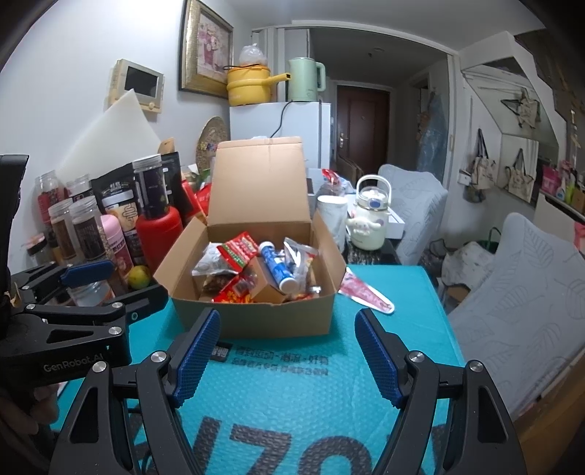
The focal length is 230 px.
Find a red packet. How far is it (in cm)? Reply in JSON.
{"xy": [240, 249], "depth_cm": 40.3}
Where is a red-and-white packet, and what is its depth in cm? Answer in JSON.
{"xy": [354, 287], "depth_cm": 41.5}
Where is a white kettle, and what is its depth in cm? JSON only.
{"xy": [368, 221], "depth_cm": 51.3}
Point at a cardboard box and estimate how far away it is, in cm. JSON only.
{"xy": [259, 185], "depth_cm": 50.0}
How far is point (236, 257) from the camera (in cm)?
37.6
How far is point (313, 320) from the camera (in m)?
0.31
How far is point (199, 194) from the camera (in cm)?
64.1
